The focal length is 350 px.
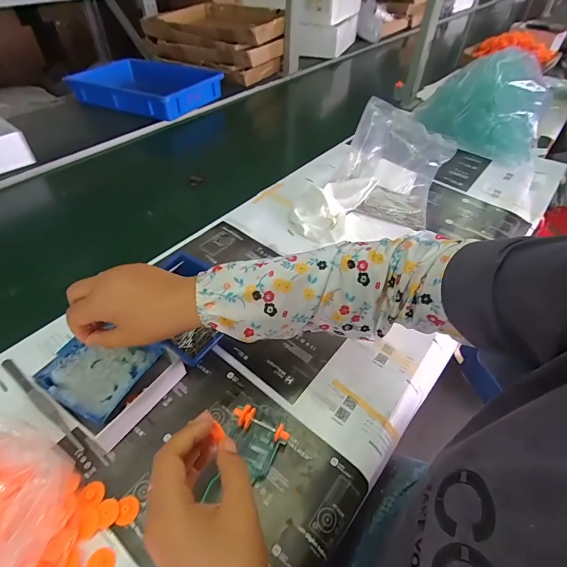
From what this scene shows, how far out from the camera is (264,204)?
0.646 m

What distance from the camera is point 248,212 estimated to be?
629 millimetres

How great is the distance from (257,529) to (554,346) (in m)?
0.227

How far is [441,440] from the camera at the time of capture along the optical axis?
1.087 metres

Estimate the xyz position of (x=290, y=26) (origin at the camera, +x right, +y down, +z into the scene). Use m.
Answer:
(0.025, -0.903, 1.217)

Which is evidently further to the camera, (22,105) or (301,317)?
(22,105)

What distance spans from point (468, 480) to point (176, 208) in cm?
100.5

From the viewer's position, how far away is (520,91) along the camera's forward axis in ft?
2.391

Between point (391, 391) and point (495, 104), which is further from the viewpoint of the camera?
point (495, 104)

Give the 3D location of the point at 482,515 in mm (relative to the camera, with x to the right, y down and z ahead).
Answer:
(111, 129, 196)

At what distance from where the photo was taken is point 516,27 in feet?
4.297

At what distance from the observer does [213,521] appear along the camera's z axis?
226 mm

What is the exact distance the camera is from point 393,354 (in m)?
0.443

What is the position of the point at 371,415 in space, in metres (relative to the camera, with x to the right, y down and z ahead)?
(0.097, 0.147, 0.390)

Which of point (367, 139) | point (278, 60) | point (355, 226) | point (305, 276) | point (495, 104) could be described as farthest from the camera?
point (278, 60)

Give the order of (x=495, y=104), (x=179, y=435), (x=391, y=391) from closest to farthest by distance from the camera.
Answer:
(x=179, y=435) < (x=391, y=391) < (x=495, y=104)

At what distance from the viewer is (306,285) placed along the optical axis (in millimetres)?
335

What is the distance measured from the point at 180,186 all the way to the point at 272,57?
21.36 inches

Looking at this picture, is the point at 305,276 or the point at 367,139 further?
the point at 367,139

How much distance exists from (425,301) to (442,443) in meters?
0.988

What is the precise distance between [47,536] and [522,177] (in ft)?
3.148

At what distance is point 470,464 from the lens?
0.716 ft

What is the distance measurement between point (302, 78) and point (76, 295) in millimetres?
1219
